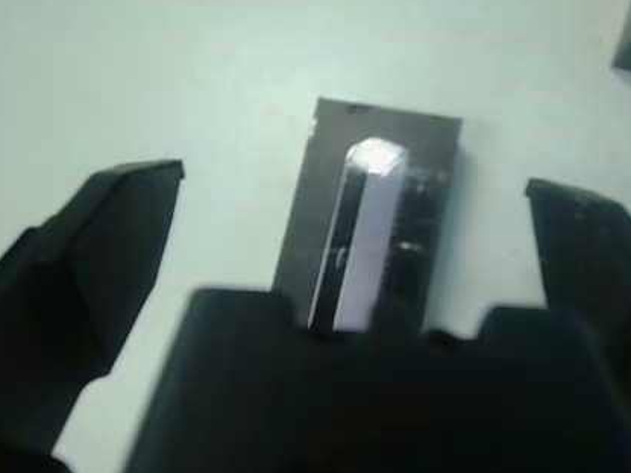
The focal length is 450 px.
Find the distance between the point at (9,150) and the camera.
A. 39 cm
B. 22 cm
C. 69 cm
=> B
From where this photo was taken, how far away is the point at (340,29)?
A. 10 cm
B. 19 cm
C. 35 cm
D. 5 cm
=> B
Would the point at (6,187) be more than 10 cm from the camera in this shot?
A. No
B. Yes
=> B
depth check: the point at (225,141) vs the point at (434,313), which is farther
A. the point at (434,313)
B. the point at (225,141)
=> B
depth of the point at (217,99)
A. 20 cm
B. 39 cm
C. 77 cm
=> A
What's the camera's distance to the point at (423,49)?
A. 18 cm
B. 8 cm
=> A
